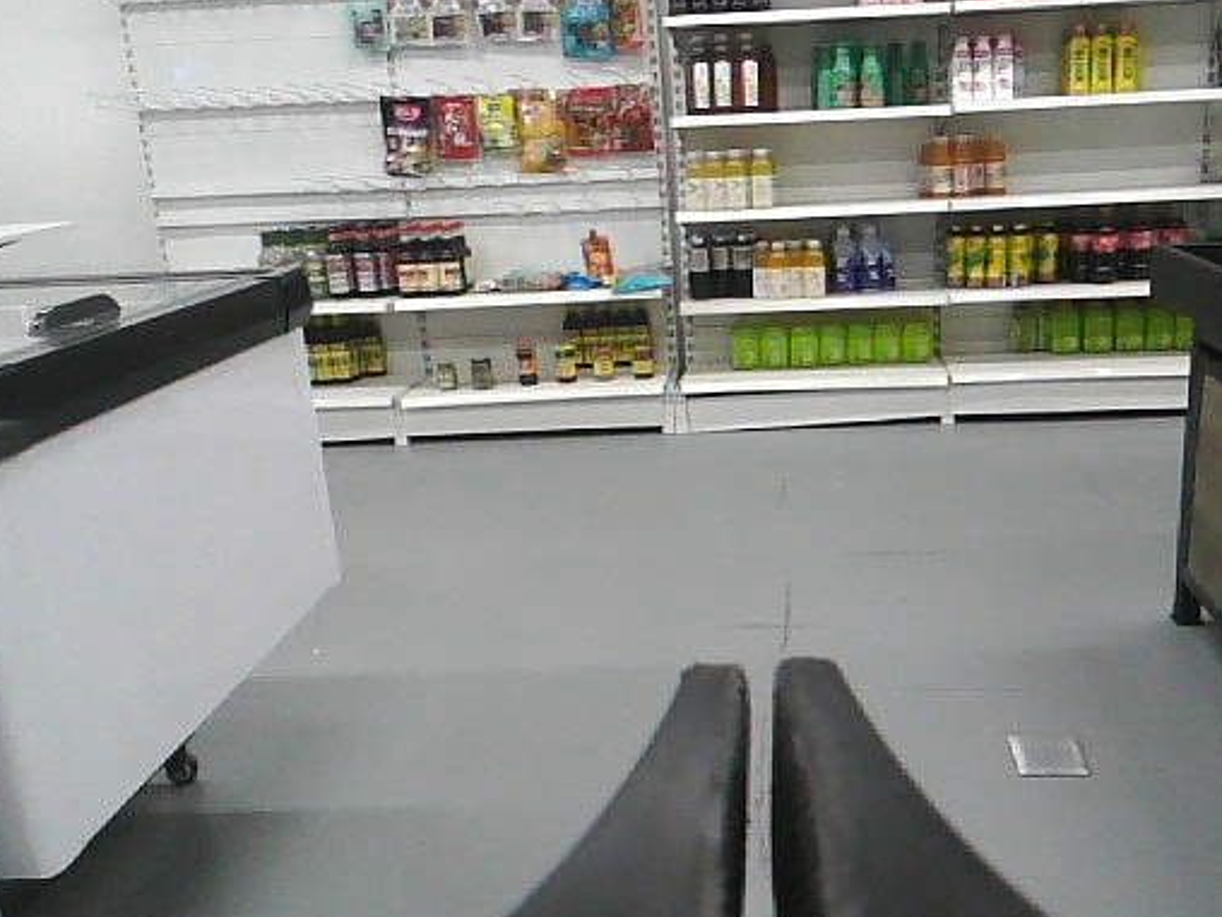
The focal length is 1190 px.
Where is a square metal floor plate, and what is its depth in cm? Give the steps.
Pixel: (1037, 754)
Opposite edges: (1013, 755), (1083, 755)
Apparent size = 1083 - 1013 = 70 px
Real size: about 11.1 cm
Distance = focal length * real size / apparent size = 1190 * 11.1 / 70 = 188.7 cm
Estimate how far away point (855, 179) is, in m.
4.033
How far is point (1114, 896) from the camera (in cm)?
158.8
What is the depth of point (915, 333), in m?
3.991
